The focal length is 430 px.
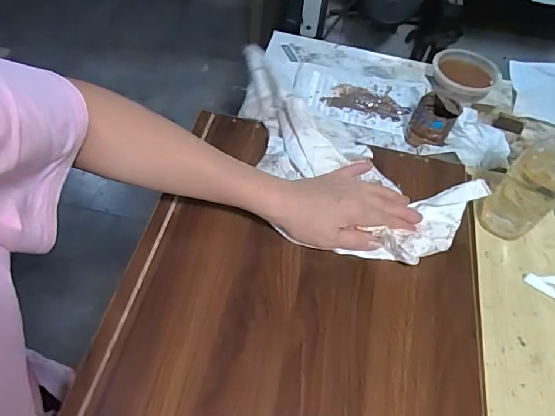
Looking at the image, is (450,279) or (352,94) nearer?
(450,279)

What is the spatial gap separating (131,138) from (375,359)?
30.2cm

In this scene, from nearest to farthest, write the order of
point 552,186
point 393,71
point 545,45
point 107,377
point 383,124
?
point 107,377, point 552,186, point 383,124, point 393,71, point 545,45

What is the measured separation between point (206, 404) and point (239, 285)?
4.41 inches

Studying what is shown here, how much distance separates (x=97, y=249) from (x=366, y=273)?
1.318 metres

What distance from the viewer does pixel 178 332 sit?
1.278 ft

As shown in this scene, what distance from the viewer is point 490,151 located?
2.406ft

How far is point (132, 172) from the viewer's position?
0.412m

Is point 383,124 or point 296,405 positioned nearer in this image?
point 296,405

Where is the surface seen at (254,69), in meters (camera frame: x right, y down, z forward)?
(-0.033, -0.200, 0.624)

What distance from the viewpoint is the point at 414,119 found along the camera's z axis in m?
0.726

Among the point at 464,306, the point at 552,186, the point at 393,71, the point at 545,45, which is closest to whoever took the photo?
the point at 464,306

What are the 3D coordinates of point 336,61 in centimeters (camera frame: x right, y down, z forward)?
(11.8, -29.4, 86.7)

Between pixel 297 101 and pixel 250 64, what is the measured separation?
4.80 inches

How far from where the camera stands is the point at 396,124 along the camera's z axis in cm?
77.0

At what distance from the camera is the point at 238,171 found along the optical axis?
0.438m

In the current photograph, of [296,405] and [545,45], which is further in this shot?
[545,45]

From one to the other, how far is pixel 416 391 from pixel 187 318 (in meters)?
0.218

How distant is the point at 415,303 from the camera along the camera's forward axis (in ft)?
1.439

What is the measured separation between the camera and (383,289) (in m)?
0.447

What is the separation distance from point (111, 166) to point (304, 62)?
1.829ft

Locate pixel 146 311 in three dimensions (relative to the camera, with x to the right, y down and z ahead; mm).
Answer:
(-121, 96, 400)

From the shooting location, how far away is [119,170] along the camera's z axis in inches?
16.11
